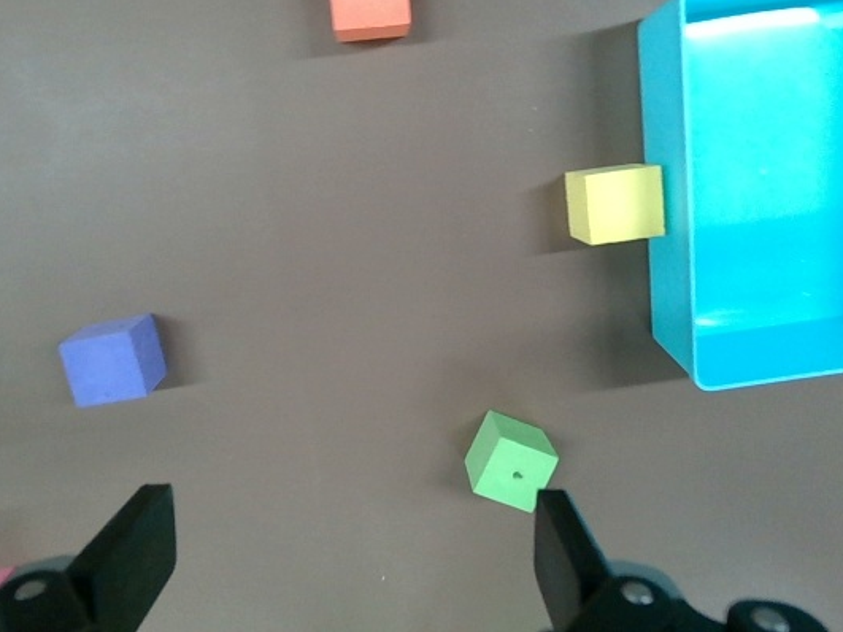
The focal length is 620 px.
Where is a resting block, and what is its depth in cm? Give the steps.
Pixel: (113, 359)
Edge pixels: (104, 322), (122, 399)
Size in the image = √((122 - 104)² + (399 - 322)²) = 79 px
Physical size ≈ 7.2 cm
Distance = focal length · physical size / size in the image = 620 · 7.2 / 79 = 56.5 cm
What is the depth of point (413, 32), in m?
0.534
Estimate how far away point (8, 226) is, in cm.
55.6
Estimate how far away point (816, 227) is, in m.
0.578
